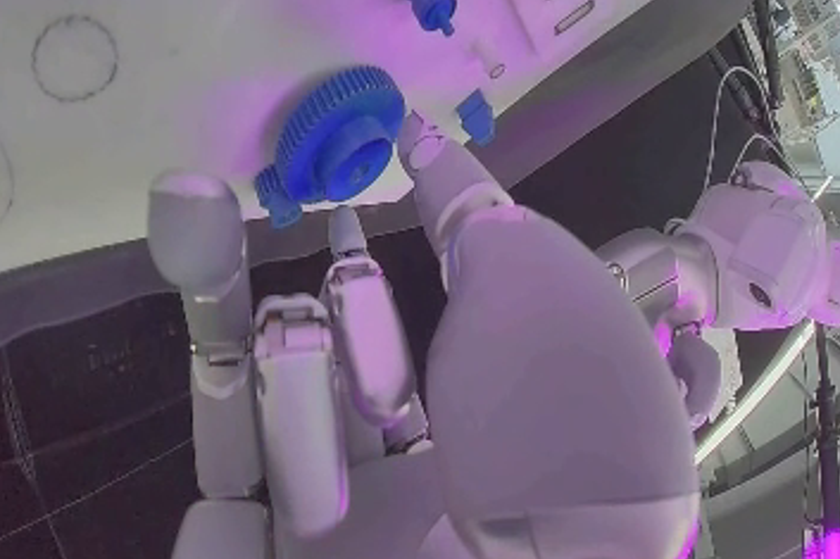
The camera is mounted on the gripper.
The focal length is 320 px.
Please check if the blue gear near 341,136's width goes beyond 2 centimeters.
yes

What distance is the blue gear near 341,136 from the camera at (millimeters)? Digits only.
116

